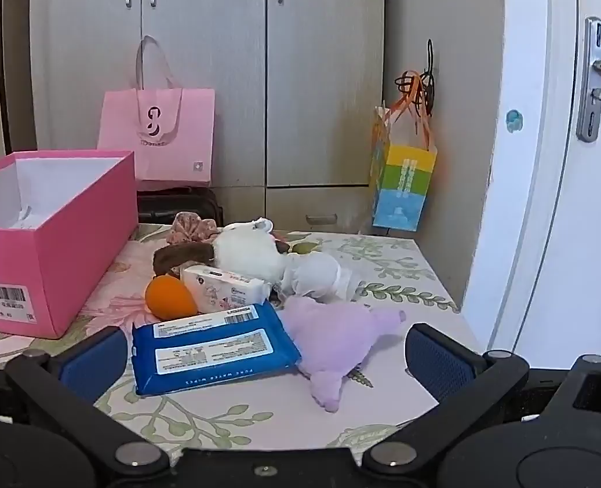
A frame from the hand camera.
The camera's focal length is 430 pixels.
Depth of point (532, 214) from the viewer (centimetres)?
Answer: 69
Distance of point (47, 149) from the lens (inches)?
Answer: 44
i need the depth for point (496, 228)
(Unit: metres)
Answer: 0.70
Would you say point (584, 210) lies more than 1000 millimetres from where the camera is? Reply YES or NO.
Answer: NO
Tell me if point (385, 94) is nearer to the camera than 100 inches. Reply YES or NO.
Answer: YES
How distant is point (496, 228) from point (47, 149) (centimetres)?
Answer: 120
